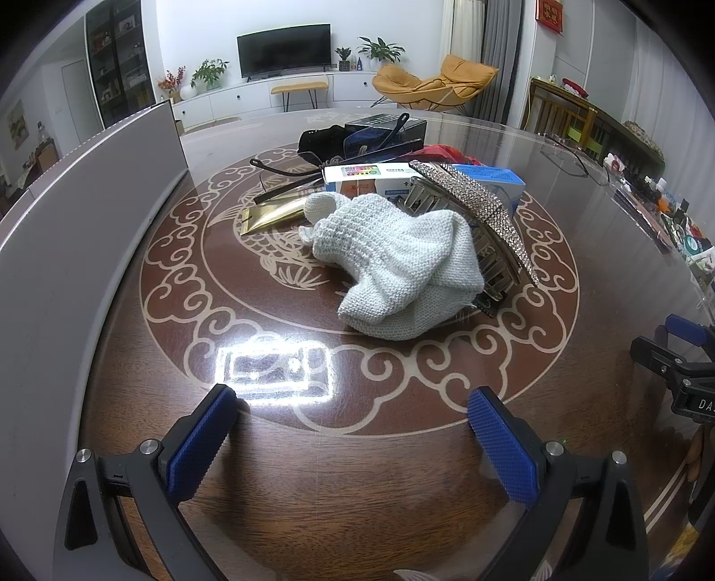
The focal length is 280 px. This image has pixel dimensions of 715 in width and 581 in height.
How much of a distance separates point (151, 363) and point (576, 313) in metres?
0.27

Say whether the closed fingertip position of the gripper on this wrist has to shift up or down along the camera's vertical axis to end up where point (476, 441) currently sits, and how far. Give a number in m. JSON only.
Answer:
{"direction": "down", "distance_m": 0.022}

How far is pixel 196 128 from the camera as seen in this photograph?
1987 mm

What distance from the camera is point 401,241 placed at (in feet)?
0.37

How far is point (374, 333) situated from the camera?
12.6 cm

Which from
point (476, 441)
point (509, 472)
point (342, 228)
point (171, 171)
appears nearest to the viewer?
point (509, 472)

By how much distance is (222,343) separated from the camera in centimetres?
12.9

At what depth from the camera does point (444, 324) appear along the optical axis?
136 millimetres

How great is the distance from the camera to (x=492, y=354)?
12.5 cm

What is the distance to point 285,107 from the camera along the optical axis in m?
2.01

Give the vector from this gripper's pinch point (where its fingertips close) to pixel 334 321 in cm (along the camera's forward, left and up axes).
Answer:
(0.7, 0.8, 2.9)

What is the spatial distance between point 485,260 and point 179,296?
0.583 ft

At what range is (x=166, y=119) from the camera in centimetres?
19.1

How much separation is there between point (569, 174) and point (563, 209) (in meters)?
0.18

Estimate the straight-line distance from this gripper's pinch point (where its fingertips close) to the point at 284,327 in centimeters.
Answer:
4.2

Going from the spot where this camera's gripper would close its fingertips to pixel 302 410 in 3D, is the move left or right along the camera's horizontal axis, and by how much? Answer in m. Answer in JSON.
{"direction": "left", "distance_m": 0.020}

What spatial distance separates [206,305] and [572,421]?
21.3cm

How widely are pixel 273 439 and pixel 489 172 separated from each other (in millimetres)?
205

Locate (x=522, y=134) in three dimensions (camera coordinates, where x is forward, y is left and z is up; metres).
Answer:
(0.397, -0.353, 0.361)

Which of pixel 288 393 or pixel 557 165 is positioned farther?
pixel 557 165

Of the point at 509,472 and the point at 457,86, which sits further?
the point at 457,86

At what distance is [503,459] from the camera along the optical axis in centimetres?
7.1

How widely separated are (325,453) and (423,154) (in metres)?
0.18

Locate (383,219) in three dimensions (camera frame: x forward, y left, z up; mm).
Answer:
(122, -15, 42)

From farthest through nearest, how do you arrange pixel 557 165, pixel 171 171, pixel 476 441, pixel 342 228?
1. pixel 557 165
2. pixel 171 171
3. pixel 342 228
4. pixel 476 441

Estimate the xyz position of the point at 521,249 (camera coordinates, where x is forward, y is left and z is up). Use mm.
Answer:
(112, -82, 29)

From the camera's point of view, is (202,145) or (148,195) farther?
(202,145)
